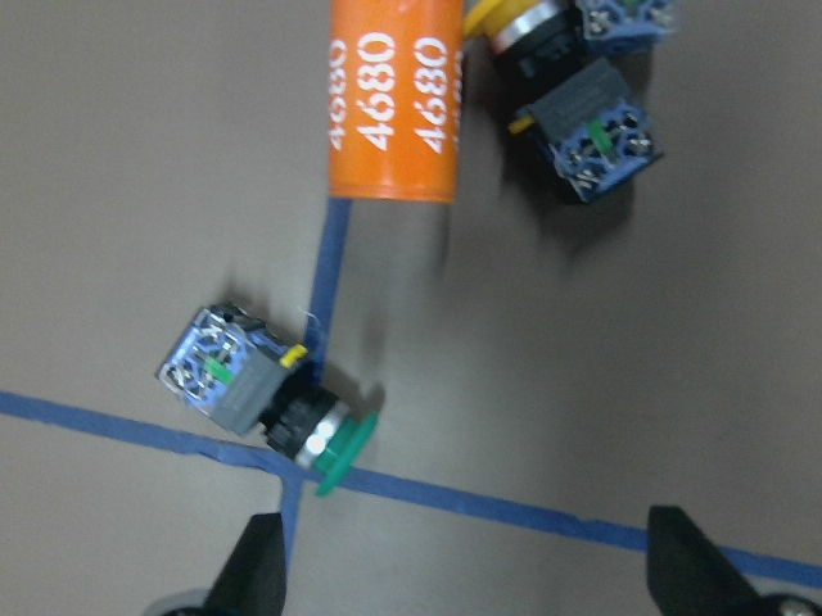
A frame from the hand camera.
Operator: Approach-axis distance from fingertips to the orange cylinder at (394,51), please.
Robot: Approx. 1.8 in
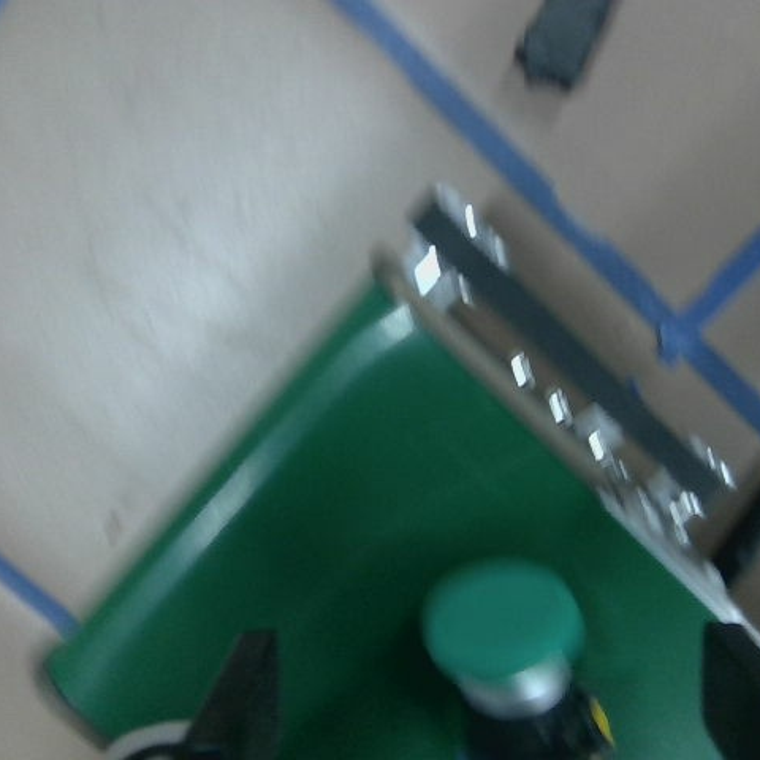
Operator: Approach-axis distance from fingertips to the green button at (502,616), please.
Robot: Approx. 1.8 in
